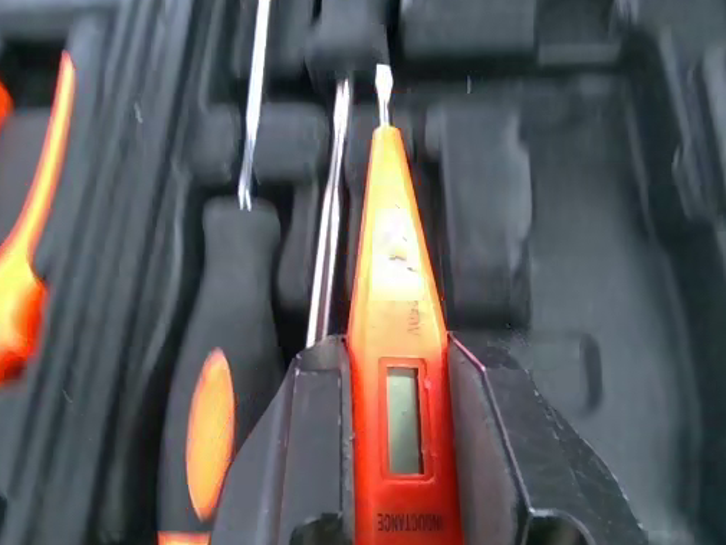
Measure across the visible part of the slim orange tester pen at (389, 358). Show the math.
Physical span: about 1.5 cm
Opposite edges: (351, 360), (446, 357)
Span in the image = sqrt((446 - 351)^2 + (360 - 357)^2) = 95 px
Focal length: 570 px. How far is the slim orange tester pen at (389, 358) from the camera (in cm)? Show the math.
Distance = focal length * physical span / span in the image = 570 * 1.5 / 95 = 9.0 cm
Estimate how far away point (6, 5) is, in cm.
16.3
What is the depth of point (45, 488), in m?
0.110
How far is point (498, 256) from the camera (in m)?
0.118
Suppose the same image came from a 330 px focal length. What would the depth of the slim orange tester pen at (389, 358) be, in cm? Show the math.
Distance = focal length * physical span / span in the image = 330 * 1.5 / 95 = 5.2 cm
